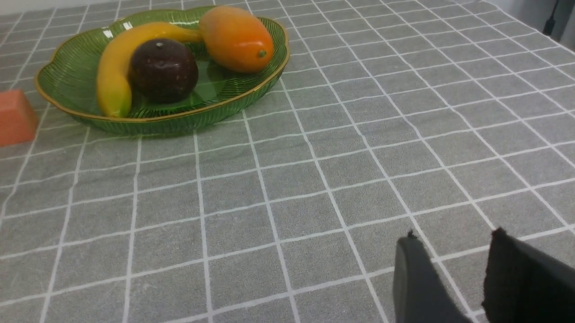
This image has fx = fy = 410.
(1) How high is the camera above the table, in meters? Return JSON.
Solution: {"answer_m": 0.218}
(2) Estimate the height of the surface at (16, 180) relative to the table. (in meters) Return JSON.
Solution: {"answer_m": 0.000}
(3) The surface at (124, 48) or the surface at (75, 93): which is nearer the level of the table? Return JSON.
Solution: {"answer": "surface at (75, 93)"}
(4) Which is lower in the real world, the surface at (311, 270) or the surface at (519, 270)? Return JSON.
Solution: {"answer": "surface at (311, 270)"}
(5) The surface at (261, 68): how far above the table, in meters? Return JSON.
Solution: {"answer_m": 0.018}
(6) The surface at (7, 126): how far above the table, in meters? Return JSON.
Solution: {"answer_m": 0.023}
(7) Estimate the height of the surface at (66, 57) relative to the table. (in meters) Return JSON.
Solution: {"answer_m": 0.037}
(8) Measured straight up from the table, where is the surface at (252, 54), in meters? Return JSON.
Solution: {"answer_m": 0.037}
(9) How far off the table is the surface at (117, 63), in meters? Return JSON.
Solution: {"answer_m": 0.040}
